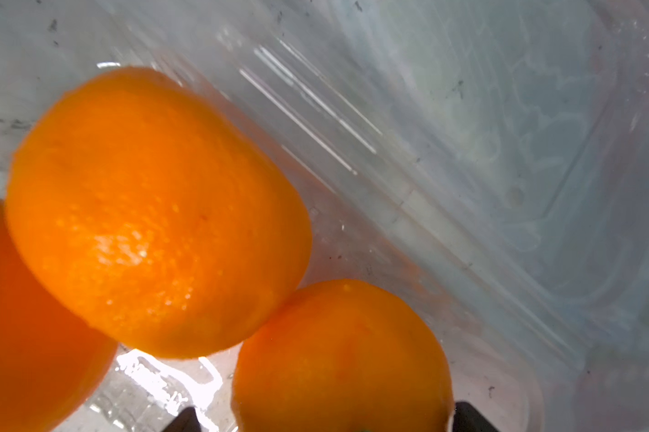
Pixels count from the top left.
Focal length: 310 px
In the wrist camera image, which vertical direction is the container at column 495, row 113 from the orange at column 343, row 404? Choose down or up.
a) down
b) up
b)
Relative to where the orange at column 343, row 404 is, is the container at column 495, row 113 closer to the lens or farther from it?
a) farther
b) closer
a)
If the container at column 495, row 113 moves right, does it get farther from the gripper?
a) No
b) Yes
b)
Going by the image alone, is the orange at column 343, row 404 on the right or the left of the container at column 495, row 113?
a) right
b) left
b)
